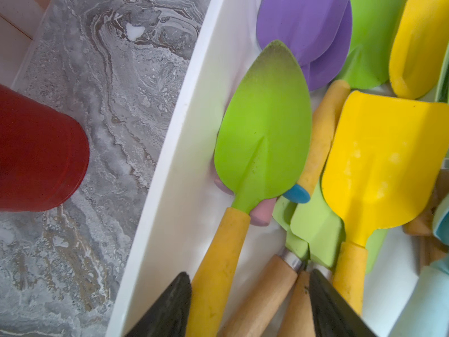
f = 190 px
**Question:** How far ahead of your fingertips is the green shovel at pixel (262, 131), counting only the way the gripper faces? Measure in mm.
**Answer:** About 53 millimeters along the axis.

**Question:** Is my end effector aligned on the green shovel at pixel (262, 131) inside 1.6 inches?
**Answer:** no

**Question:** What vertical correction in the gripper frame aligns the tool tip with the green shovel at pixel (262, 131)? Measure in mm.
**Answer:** You'd move 56 millimeters up.

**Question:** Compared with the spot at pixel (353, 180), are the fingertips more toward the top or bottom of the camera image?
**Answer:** The fingertips are closer to the bottom edge than the spot at pixel (353, 180).

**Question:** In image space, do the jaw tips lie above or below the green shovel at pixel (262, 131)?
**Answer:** The jaw tips appear below the green shovel at pixel (262, 131) in the image.

